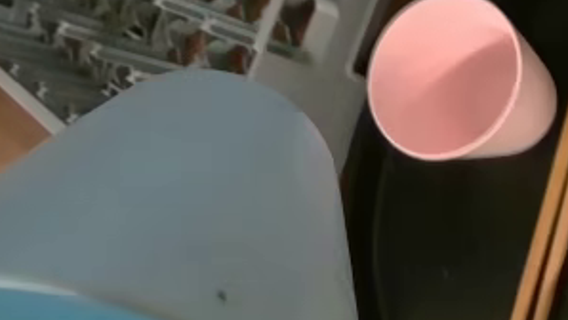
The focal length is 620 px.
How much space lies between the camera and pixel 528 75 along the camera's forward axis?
0.258 m

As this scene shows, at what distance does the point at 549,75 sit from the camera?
1.049 ft

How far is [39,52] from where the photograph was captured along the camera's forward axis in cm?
65.4

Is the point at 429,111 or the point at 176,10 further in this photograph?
the point at 176,10

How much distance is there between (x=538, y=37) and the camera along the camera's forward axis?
32.6cm

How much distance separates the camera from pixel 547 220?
1.017ft

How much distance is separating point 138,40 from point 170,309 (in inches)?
20.14

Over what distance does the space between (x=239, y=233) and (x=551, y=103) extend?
265 mm

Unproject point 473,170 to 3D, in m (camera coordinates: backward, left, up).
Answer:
(-0.346, -0.110, -0.006)

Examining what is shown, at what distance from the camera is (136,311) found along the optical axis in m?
0.066

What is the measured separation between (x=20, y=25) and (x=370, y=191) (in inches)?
17.74

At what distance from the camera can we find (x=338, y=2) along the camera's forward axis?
13.78 inches

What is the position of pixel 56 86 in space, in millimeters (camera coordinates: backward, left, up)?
(-615, 213, 70)

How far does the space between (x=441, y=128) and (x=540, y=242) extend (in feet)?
0.263

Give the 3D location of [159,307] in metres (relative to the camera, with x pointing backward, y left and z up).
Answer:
(-0.067, 0.013, -0.015)

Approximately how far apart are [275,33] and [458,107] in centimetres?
10.8

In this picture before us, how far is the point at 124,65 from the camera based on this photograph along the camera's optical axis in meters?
0.561

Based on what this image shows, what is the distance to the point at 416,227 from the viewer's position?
36.8 cm

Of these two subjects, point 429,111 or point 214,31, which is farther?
point 214,31

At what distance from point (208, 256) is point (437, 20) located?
24.2cm
